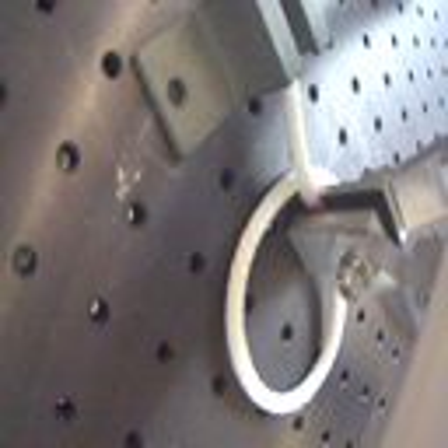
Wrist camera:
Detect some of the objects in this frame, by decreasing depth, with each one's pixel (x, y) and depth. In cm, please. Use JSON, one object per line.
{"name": "white cable loop", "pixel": [267, 211], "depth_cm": 12.9}
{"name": "grey metal bracket", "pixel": [225, 54], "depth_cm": 11.7}
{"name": "metal screw", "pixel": [26, 257], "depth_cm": 9.9}

